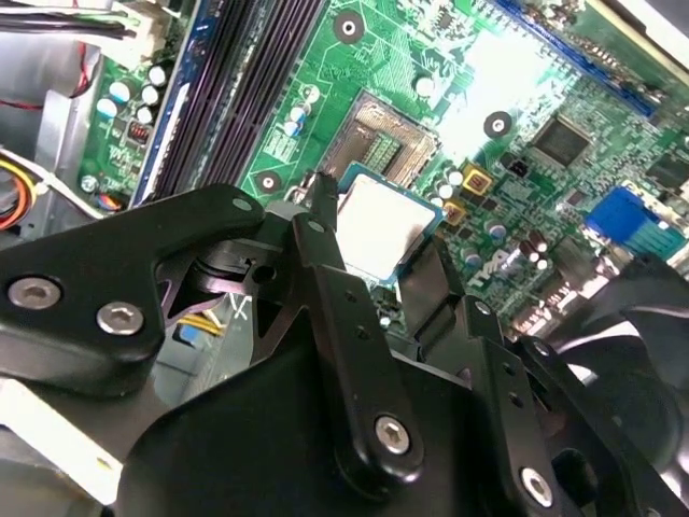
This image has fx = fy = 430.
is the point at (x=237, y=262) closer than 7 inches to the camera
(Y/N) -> Y
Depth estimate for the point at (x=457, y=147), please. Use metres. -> 0.190 metres
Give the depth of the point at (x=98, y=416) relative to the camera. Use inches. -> 2.4 inches
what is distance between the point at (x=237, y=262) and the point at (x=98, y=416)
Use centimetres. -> 5.2 centimetres
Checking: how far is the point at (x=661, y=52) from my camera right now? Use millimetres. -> 104 millimetres
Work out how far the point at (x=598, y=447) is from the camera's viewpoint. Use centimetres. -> 9.4 centimetres
